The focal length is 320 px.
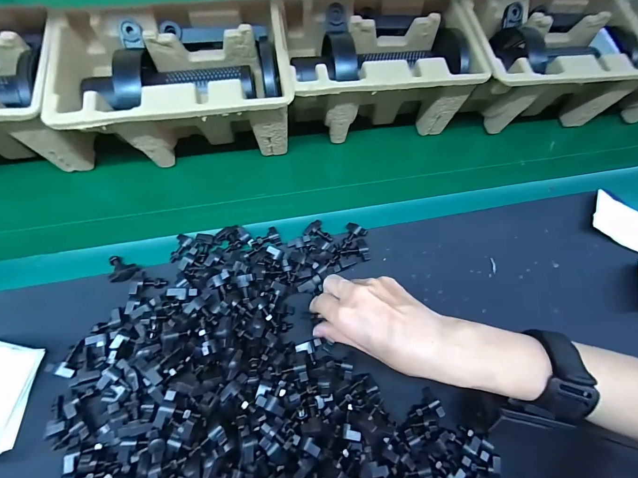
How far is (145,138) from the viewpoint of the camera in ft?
1.127

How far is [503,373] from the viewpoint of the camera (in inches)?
8.78

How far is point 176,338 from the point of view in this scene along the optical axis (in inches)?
11.20

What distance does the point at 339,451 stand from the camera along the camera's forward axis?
0.268 m

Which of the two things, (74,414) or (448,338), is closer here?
(448,338)

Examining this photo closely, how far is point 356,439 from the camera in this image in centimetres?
27.2

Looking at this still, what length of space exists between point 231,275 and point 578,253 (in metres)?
0.408

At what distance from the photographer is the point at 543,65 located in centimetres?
36.7

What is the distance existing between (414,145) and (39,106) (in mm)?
419

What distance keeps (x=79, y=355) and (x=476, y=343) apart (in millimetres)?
349

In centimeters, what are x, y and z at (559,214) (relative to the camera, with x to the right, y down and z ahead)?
(30.6, -3.1, 38.6)

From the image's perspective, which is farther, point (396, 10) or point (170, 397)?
point (396, 10)

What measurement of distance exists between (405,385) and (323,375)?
89mm

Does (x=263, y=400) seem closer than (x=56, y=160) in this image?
Yes

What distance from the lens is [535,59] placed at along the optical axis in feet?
1.222

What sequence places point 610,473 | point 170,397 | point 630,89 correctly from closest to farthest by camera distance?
point 170,397 < point 610,473 < point 630,89

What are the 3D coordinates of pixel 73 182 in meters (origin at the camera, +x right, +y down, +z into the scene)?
(-0.297, -0.069, 0.400)

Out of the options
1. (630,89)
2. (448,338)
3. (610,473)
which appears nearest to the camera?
(448,338)

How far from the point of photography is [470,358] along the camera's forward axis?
0.757 feet

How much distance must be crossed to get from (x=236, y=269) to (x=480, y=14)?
16.55 inches

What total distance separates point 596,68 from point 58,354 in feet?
2.077

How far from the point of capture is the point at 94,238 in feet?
1.518

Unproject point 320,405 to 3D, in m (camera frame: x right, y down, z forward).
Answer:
(0.002, 0.148, 0.284)
